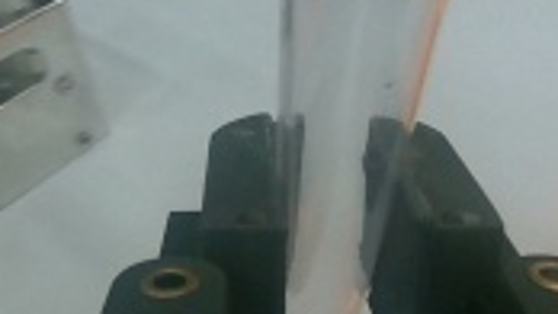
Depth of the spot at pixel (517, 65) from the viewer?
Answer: From where the picture was taken, the spot at pixel (517, 65) is about 33.8 centimetres away.
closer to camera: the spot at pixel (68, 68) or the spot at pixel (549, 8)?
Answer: Between the spot at pixel (549, 8) and the spot at pixel (68, 68), the nearer to the camera turns out to be the spot at pixel (68, 68).
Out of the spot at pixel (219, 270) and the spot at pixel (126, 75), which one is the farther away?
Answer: Between the spot at pixel (219, 270) and the spot at pixel (126, 75), the one lying at greater depth is the spot at pixel (126, 75).
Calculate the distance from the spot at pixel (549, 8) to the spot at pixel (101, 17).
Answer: The 3D distance between the spot at pixel (549, 8) and the spot at pixel (101, 17) comes to 25.5 centimetres.
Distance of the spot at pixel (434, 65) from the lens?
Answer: The estimated depth of the spot at pixel (434, 65) from the camera is 34.6 centimetres.
